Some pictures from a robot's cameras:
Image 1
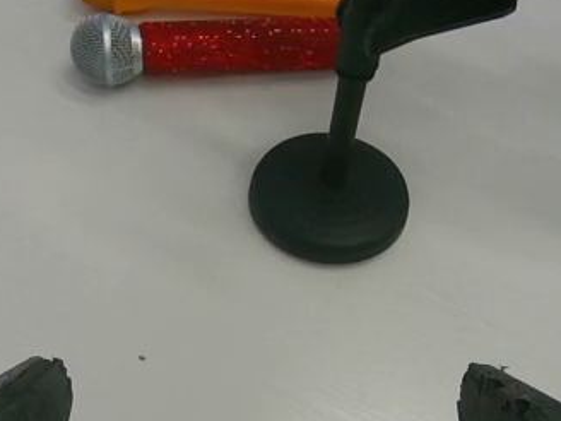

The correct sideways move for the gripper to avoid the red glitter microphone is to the right.
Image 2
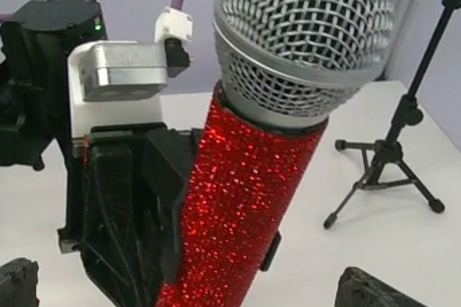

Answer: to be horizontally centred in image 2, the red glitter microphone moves left.
